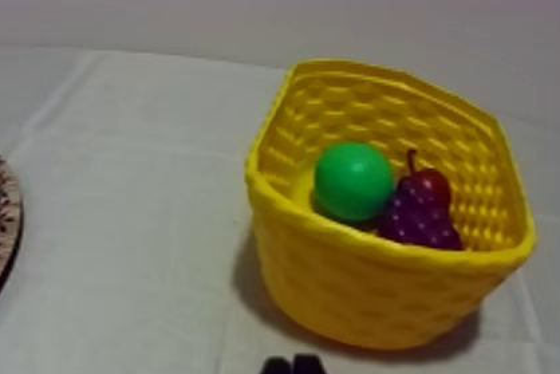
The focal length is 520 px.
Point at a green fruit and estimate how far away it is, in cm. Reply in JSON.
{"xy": [355, 178], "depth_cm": 39.6}
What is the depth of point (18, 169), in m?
0.406
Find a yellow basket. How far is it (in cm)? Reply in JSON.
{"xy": [377, 292], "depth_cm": 29.0}
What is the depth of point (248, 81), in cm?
58.3
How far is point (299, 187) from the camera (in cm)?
43.7
